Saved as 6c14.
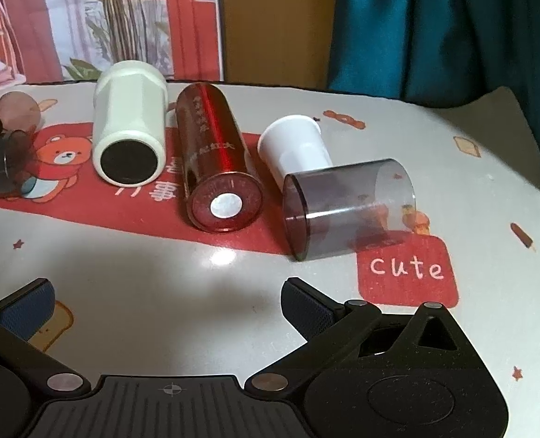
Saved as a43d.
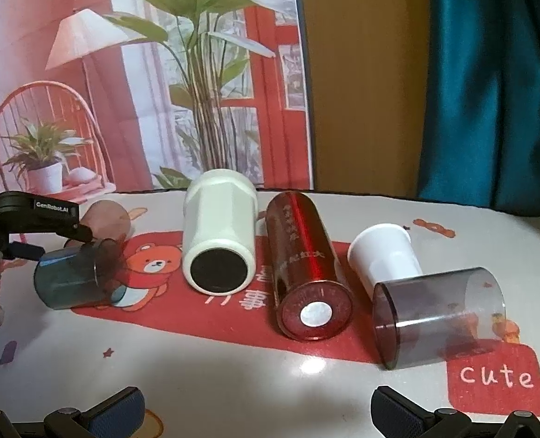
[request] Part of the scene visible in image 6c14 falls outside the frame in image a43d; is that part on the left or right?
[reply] right
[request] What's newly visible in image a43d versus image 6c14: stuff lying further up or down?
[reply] up
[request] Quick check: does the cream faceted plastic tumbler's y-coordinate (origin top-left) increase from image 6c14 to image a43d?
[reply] yes
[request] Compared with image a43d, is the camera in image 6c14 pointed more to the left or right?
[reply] right
